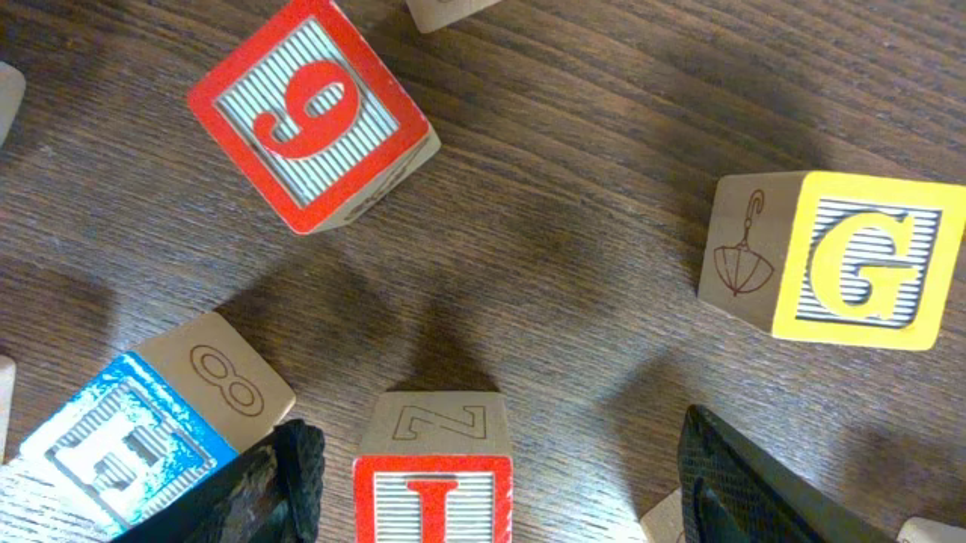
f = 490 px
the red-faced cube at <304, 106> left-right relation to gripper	left
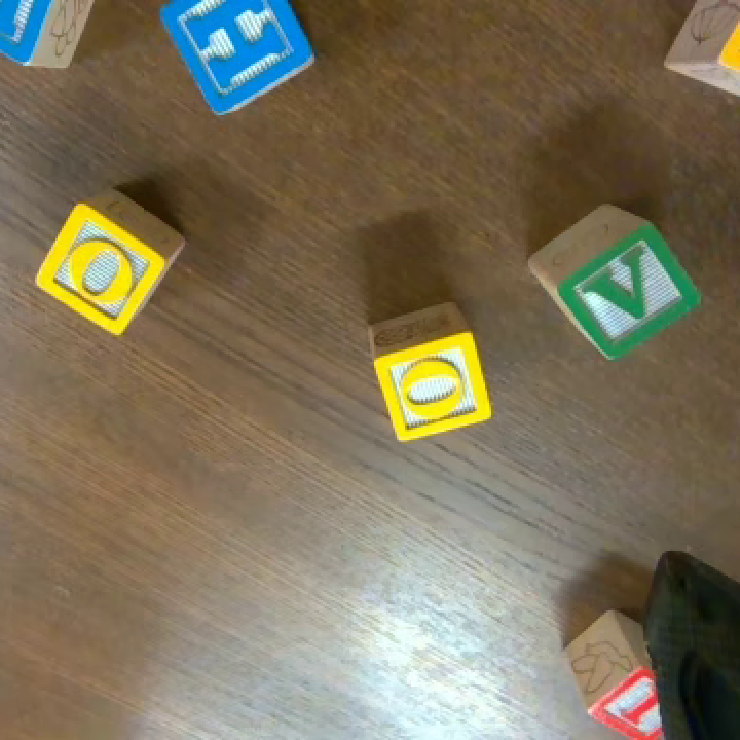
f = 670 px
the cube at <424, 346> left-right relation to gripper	right
